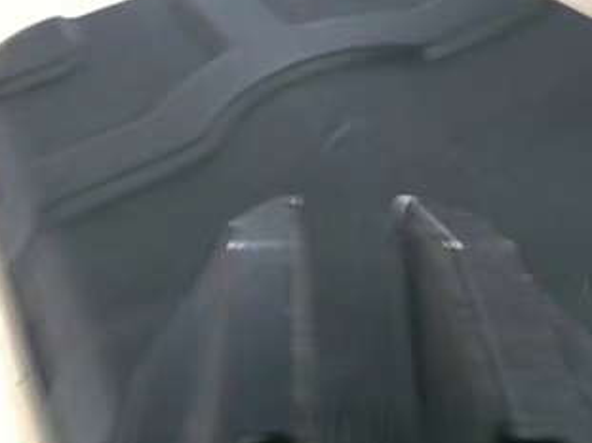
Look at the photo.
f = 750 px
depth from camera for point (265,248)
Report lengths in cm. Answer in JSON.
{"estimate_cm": 7.8}
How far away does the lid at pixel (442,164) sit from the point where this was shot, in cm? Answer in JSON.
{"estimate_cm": 13.6}
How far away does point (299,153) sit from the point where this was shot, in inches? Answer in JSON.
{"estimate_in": 5.7}
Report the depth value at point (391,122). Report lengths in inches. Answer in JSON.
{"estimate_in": 6.3}
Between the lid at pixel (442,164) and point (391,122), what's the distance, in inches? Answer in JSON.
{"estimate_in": 1.1}
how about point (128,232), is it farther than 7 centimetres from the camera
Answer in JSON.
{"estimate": true}
